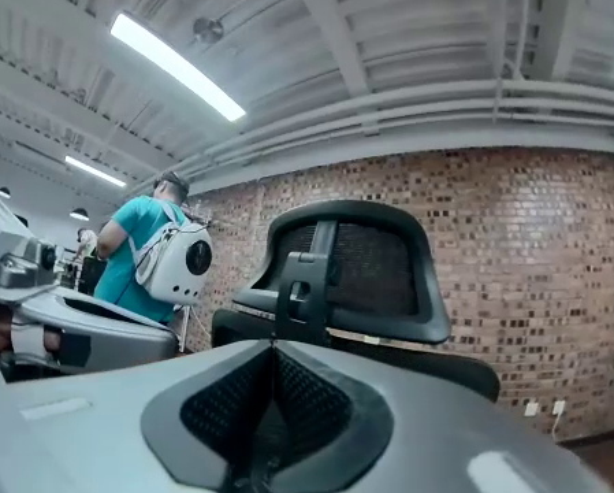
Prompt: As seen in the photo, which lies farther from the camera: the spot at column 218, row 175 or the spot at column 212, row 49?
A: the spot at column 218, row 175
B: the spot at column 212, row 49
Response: A

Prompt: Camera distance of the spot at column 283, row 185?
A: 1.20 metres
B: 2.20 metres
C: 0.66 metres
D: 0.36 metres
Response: B

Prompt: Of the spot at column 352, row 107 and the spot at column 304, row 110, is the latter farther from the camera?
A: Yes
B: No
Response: A

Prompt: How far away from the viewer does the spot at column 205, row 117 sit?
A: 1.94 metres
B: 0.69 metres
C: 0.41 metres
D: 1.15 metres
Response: A

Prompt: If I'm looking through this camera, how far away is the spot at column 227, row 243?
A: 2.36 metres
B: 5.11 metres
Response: A

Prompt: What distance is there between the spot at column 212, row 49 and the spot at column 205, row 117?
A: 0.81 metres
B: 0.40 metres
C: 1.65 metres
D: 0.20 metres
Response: A

